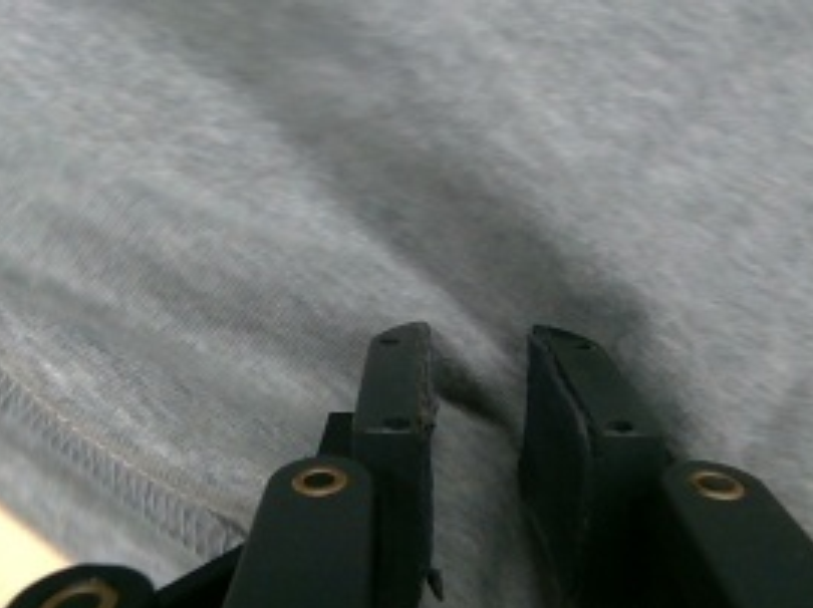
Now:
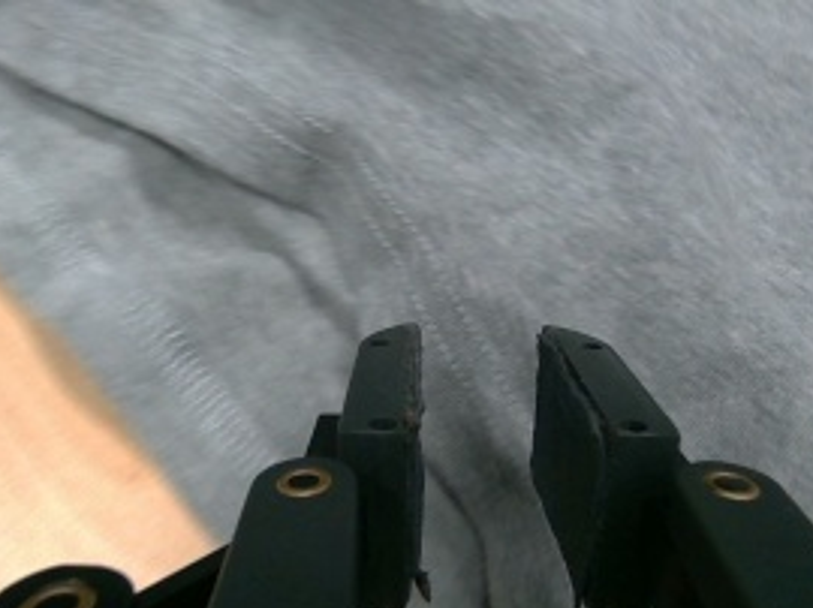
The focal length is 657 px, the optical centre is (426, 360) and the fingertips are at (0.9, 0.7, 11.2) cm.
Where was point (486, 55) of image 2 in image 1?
out of view
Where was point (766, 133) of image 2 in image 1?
[568, 61]
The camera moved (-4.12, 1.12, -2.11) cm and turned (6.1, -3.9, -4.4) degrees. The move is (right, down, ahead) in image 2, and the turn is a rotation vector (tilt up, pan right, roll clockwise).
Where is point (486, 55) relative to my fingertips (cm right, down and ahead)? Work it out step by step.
Match in image 1: out of view, so can't triangulate
Estimated depth ≈ 16.4 cm
Right of the camera = (x − centre x) × depth ÷ focal length = (486 − 426) × 16.4 ÷ 657 = 1.5 cm
Down from the camera = (y − centre y) × depth ÷ focal length = (55 − 360) × 16.4 ÷ 657 = -7.6 cm
Offset = (right, down, depth) − fingertips = (1.5, -7.6, 16.4) − (0.9, 0.7, 11.2) = (0.6, -8.3, 5.2) cm
If I closed now, would that point be between the fingertips? no
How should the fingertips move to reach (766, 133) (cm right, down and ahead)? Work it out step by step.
Match in image 1: (568, 61)
Lens distortion: small
Corrected for the turn = (568, 61) rotated by (-6.1, 3.9, 4.4) degrees = (628, 150)
Parallax in x = 628 − 766 = -138 px
Pixels from centre = 628 − 426 = 202 px
Depth = (focal length × move right − pixels from centre × move ahead) ÷ parallax = (657 × (-4.12) − 202 × (-2.11)) ÷ (-138) = (-2706.84 − (-426.22)) ÷ (-138) = -2280.62 ÷ (-138) = 16.5 cm
Right of the camera = (x − centre x) × depth ÷ focal length = (766 − 426) × 16.5 ÷ 657 = 8.5 cm
Down from the camera = (y − centre y) × depth ÷ focal length = (133 − 360) × 16.5 ÷ 657 = -5.7 cm
Offset = (right, down, depth) − fingertips = (8.5, -5.7, 16.5) − (0.9, 0.7, 11.2) = (7.6, -6.4, 5.3) cm
If I closed now, would that point be between the fingertips? no
